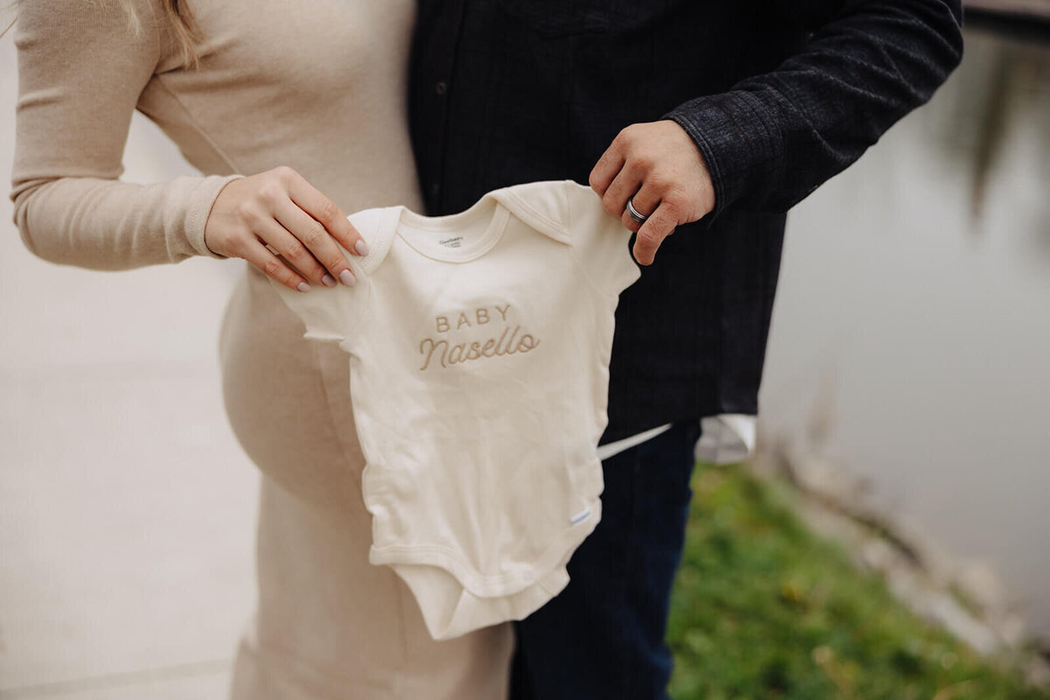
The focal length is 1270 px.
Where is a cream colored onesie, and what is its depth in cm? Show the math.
Location: (479, 391)
Endpoints: (466, 631), (494, 190)
Size in pixels = sqrt((494 - 466)^2 + (631 - 190)^2) = 442 px
True size: about 35.0 cm
Depth = focal length * true size / size in pixels = 1270 * 35.0 / 442 = 100.6 cm
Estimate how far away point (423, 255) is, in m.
0.978
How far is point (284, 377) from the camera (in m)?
1.065
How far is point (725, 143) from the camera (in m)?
0.934
